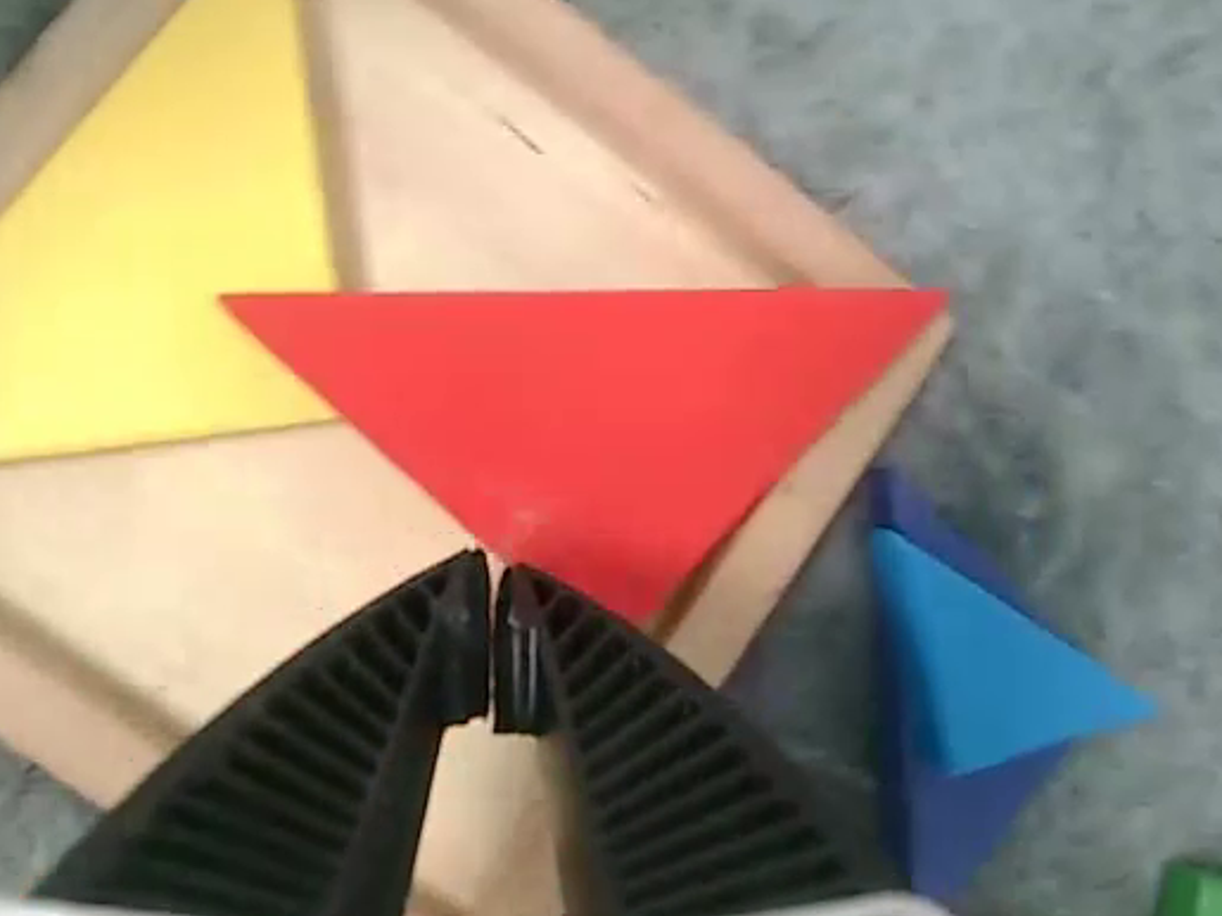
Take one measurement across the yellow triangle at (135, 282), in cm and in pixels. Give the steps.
Real size ≈ 4.5 cm
Opposite edges: (24, 187), (296, 421)
Apparent size = √((296 - 24)² + (421 - 187)²) = 359 px
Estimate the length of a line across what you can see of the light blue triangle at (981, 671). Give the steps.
Real size ≈ 2.3 cm
Opposite edges: (928, 754), (1019, 613)
Apparent size = √((1019 - 928)² + (754 - 613)²) = 168 px
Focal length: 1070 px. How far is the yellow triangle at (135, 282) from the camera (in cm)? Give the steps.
Distance from the camera = focal length · real size / apparent size = 1070 · 4.5 / 359 = 13.4 cm
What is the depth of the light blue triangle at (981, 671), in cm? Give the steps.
Distance from the camera = focal length · real size / apparent size = 1070 · 2.3 / 168 = 14.6 cm
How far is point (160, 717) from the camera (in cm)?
14.0
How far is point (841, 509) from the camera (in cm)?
16.2
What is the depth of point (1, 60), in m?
0.14
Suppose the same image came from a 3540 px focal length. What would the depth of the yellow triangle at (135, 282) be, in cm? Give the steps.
Distance from the camera = focal length · real size / apparent size = 3540 · 4.5 / 359 = 44.4 cm
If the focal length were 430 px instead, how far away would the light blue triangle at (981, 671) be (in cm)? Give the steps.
Distance from the camera = focal length · real size / apparent size = 430 · 2.3 / 168 = 5.9 cm
